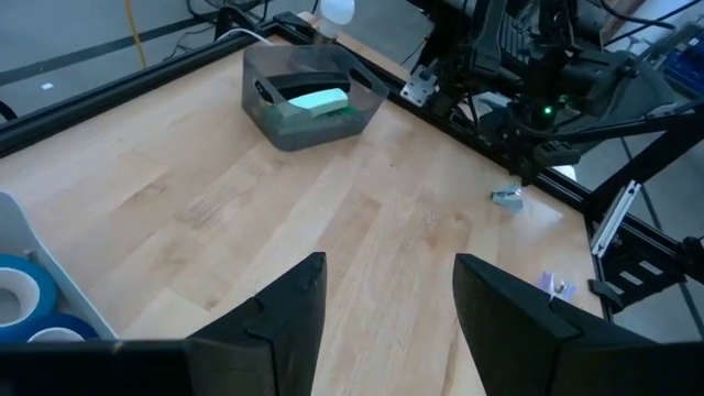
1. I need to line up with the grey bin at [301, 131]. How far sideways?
I need to move sideways to line up with the grey bin at [301, 131], and the move is 85 millimeters left.
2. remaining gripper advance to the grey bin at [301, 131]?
Counting only the direction the gripper points, the grey bin at [301, 131] is ahead of the jaw tips by 401 millimeters.
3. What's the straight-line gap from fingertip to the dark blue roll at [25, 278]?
The dark blue roll at [25, 278] is located 295 millimeters from the end effector's fingertips.
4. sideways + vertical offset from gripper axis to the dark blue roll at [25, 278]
The alignment correction needed for the dark blue roll at [25, 278] in the tool frame is 252 millimeters left and 86 millimeters down.
